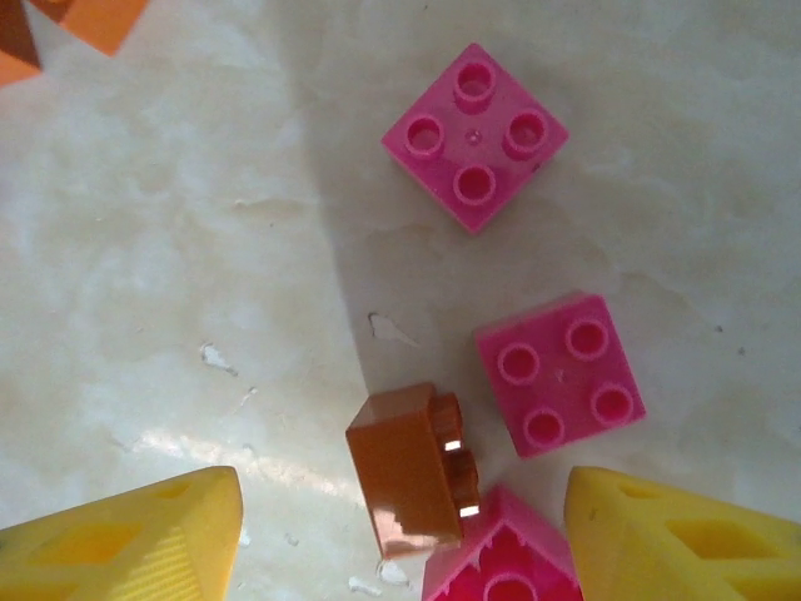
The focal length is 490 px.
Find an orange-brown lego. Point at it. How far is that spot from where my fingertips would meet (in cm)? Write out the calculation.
Where the fingertips would meet: pixel (404, 491), depth: about 9.3 cm
Orange-brown lego: pixel (407, 470), depth: about 10.9 cm
Ahead = object depth - fingertip depth = 10.9 - 9.3 = 1.6 cm
Right of the fingertips: about 0.1 cm
Down from the fingertips: about 0.1 cm
Total distance = sqrt(ahead^2 + right^2 + down^2) = sqrt(1.6^2 + 0.1^2 + 0.1^2) = 1.6 cm
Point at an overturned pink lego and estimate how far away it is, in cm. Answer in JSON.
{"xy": [501, 564], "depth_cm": 12.0}
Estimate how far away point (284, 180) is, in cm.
13.9
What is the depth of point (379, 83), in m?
0.13
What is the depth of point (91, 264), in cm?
14.8
